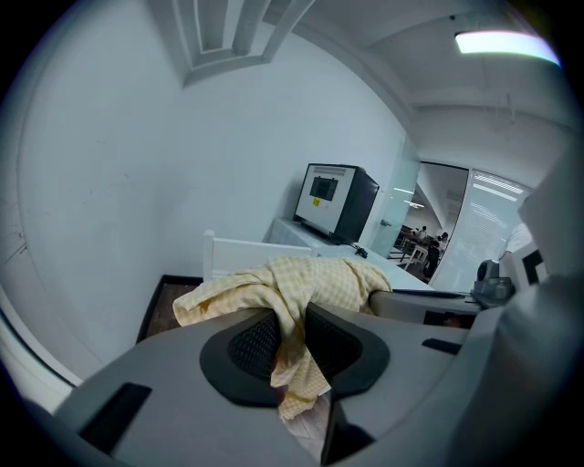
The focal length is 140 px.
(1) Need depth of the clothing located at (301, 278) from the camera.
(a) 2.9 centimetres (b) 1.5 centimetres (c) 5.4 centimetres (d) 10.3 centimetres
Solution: d
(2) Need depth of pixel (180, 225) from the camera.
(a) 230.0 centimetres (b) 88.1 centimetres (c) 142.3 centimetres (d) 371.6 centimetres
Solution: b
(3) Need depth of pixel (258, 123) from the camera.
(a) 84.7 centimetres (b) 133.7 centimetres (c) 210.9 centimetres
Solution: a
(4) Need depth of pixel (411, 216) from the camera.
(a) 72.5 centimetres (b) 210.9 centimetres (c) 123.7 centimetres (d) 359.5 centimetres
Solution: d
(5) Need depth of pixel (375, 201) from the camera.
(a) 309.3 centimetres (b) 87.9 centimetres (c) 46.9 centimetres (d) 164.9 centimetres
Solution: d
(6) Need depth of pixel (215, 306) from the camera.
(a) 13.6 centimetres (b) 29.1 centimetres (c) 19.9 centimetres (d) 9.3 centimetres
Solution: d
